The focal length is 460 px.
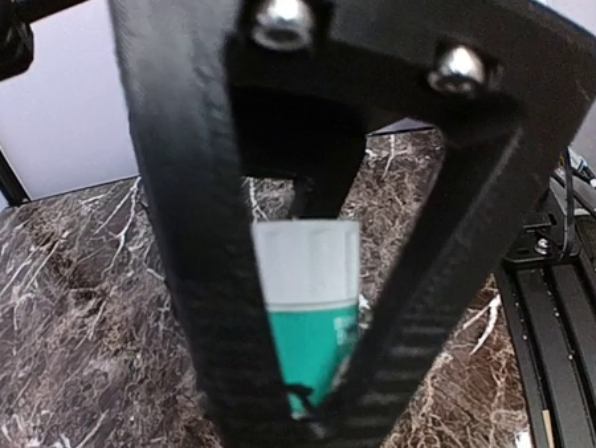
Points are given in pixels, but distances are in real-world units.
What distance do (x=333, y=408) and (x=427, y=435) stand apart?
0.759 feet

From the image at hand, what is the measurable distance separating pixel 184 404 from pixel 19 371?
0.655 feet

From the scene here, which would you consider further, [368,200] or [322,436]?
[368,200]

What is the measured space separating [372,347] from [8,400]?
16.84 inches

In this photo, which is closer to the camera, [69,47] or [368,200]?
[368,200]

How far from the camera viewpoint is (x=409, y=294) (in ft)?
0.195

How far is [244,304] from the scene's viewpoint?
0.054 meters

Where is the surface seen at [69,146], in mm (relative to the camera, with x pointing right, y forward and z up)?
(-373, 676, 131)

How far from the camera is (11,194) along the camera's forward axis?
2.345ft

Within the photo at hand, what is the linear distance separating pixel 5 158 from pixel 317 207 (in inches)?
31.54

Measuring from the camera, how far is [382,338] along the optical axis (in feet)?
0.197

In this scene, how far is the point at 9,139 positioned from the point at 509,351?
795mm

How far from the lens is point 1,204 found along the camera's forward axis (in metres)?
0.711

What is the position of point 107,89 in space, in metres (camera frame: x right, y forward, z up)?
(-0.275, 0.606, 0.199)

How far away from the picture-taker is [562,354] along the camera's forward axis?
268 mm

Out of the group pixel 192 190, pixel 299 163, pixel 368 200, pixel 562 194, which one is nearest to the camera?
pixel 192 190

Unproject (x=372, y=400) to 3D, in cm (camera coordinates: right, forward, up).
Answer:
(1.1, 6.1, -2.5)

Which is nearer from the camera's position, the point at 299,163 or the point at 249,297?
the point at 249,297

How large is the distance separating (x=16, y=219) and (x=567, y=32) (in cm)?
74.4

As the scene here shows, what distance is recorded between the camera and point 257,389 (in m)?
0.057

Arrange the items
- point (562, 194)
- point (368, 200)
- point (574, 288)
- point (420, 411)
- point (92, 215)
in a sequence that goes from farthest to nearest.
point (92, 215) > point (368, 200) > point (562, 194) > point (574, 288) > point (420, 411)

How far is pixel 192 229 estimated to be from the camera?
2.00 inches

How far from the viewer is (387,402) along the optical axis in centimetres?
6.2
